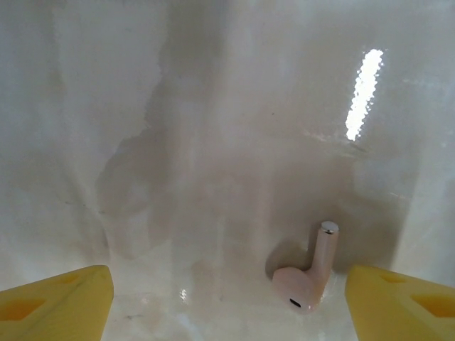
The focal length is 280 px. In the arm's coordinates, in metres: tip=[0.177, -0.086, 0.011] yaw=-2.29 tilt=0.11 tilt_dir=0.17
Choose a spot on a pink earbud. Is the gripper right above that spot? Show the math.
Pink earbud: at (307, 275)
Spot straight below the gripper: (230, 268)
Offset right in the picture ≈ 0.027 m
Offset up in the picture ≈ 0.000 m
Picture right, in the arm's axes = (cos(yaw), sin(yaw)) = (cos(-2.29), sin(-2.29)) = (-0.659, -0.752)
Picture up, in the arm's axes = (-sin(yaw), cos(yaw)) = (0.752, -0.659)
Move = offset right * picture right + offset up * picture up = 0.027 * (-0.659, -0.752) + 0.000 * (0.752, -0.659) = (-0.018, -0.020) m
Target = tip + move = (0.177, -0.086) + (-0.018, -0.020) = (0.159, -0.106) m
Distance to move = sqrt((-0.018)^2 + (-0.020)^2) = 0.027 m
Lined up (within 0.02 m)? 0.027 >= 0.02, so no
